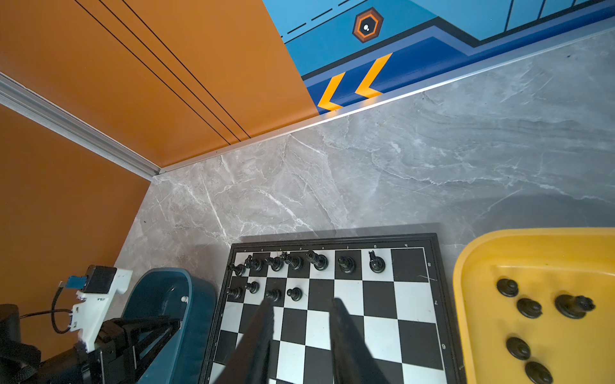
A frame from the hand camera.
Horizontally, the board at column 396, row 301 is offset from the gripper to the right.
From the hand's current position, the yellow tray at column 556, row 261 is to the right.
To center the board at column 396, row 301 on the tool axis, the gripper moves 0.108 metres right and 0.126 metres down.
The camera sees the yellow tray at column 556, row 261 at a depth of 0.199 metres.
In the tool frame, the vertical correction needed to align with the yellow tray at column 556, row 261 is 0.061 metres down.
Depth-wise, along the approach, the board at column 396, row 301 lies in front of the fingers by 0.095 metres.
